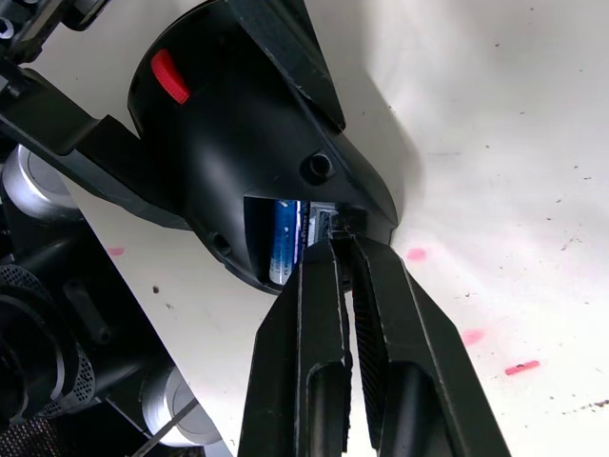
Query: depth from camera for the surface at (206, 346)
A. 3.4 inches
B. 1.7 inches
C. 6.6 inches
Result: C. 6.6 inches
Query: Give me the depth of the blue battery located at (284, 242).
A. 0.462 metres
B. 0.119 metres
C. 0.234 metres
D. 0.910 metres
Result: B. 0.119 metres
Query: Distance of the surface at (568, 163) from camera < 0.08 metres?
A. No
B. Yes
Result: A. No
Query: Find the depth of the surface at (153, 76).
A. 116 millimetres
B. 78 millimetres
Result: A. 116 millimetres
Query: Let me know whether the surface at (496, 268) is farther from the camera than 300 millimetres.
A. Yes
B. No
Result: B. No
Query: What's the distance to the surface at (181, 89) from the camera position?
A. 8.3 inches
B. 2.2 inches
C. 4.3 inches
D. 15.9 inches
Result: C. 4.3 inches
